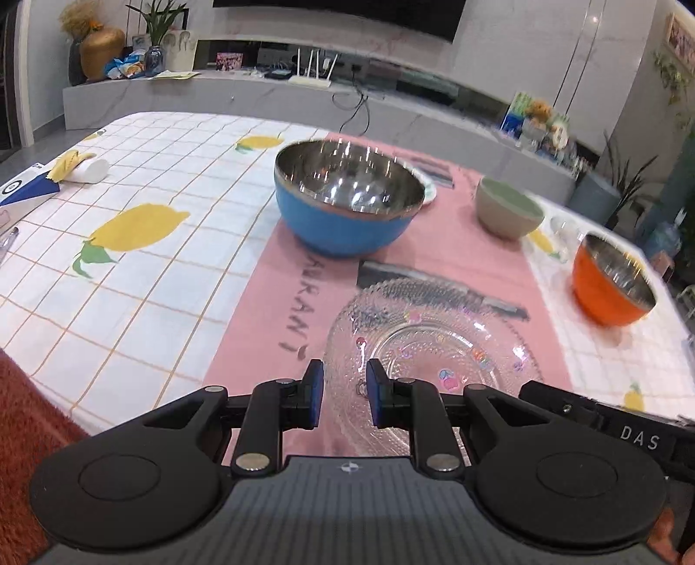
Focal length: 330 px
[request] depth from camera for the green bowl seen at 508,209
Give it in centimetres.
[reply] 33.2
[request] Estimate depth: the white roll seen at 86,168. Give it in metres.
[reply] 0.267
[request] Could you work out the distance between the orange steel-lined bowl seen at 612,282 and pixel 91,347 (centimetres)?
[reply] 45.7
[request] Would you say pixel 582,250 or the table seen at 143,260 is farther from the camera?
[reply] pixel 582,250
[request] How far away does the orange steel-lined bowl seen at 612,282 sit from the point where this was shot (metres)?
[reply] 0.253
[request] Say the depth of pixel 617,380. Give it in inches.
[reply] 9.8
